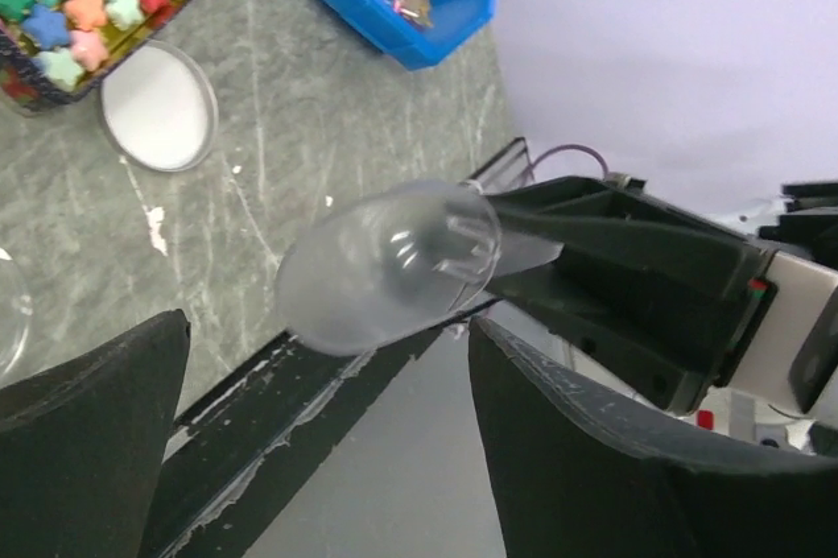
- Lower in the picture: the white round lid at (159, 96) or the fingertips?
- the fingertips
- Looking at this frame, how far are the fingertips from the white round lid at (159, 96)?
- 28.8 cm
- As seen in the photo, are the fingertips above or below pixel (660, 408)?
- above
